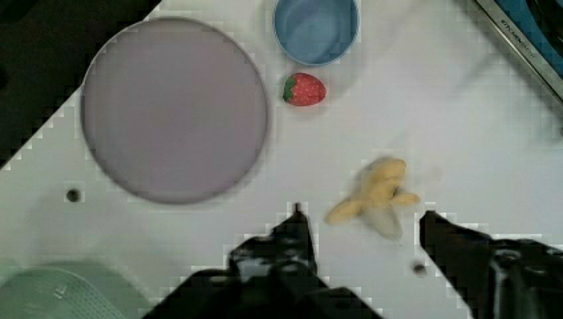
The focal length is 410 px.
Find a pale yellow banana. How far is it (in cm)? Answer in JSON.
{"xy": [379, 193], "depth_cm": 57.6}
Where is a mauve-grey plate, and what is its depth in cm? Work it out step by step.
Pixel: (174, 110)
Edges: (81, 110), (267, 110)
Size in pixels = 267 - 81 = 186 px
Real size ≈ 25.0 cm
Depth = focal length * real size / size in pixels = 410 * 25.0 / 186 = 55.1 cm
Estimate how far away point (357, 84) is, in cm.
57.8
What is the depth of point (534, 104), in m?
0.58
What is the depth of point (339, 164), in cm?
58.0
